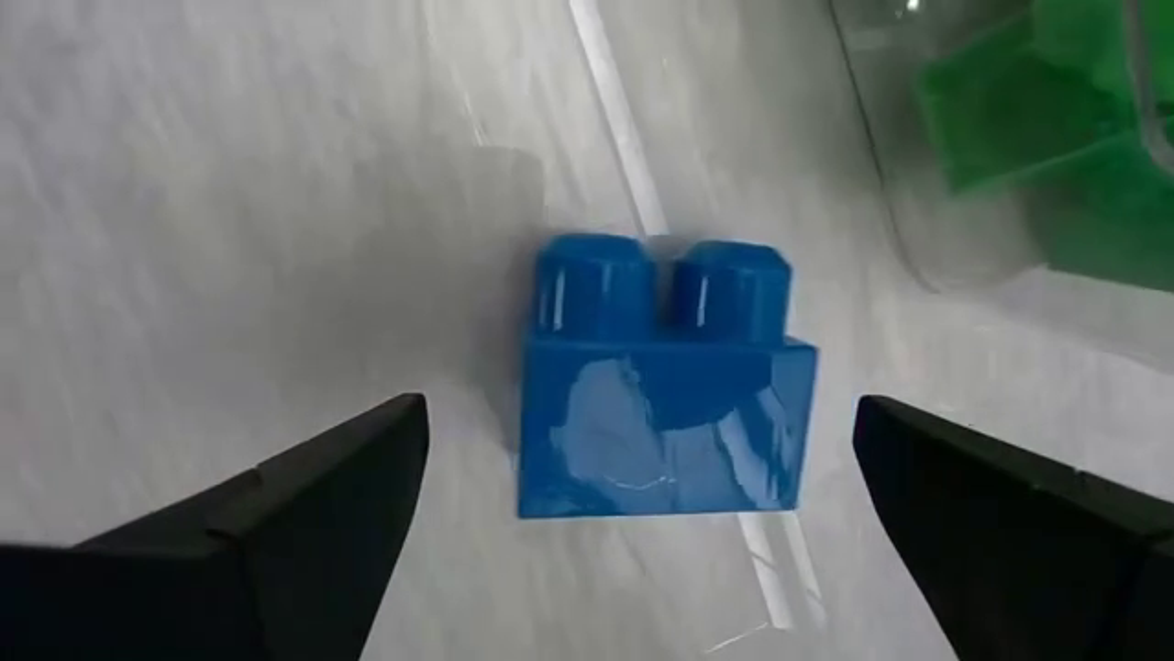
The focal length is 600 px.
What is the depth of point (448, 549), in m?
0.163
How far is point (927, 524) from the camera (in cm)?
8.9
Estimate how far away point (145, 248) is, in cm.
13.8
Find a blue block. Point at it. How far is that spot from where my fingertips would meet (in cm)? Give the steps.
Where the fingertips would meet: at (641, 429), depth ≈ 10.9 cm
Blue block: at (663, 375), depth ≈ 13.2 cm
Ahead = object depth − fingertip depth = 13.2 − 10.9 = 2.3 cm
Right of the fingertips ≈ 0.7 cm
Down from the fingertips ≈ -0.8 cm
Straight-line distance = √(ahead² + right² + down²) = √(2.3² + 0.7² + (-0.8)²) = 2.5 cm
